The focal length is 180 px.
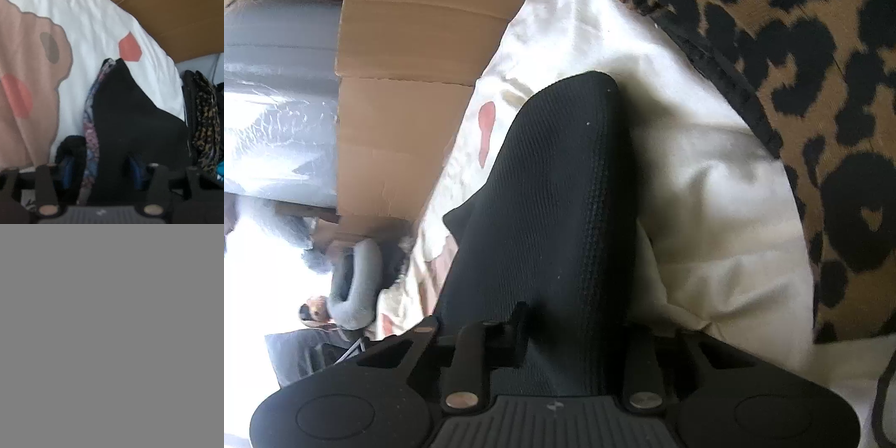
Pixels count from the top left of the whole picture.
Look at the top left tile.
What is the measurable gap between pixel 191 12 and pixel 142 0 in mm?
98

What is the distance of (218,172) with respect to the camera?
50.8 centimetres

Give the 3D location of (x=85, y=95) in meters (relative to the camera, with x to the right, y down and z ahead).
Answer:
(-0.026, -0.017, 0.182)

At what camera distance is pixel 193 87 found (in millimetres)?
429

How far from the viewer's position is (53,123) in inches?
5.65

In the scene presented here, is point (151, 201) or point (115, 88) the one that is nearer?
point (151, 201)

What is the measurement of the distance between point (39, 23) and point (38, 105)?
86 millimetres

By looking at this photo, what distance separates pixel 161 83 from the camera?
0.325m

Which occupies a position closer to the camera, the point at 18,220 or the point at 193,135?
the point at 18,220

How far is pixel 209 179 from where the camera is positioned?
3.07 inches

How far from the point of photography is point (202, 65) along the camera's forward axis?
435 mm

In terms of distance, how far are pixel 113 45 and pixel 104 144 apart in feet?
0.509

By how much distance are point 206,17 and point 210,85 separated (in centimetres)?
20.5

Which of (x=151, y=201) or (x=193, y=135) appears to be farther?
(x=193, y=135)

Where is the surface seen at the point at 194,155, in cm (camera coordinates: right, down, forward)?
(18.5, 9.5, 36.4)

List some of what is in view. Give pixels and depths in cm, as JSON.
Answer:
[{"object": "thin flowery cloth", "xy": [90, 128], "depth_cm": 15.9}, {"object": "white bear blanket", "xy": [25, 4], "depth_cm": 14.3}]

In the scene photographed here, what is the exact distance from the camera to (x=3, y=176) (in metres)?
0.079

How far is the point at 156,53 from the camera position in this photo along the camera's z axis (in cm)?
34.0
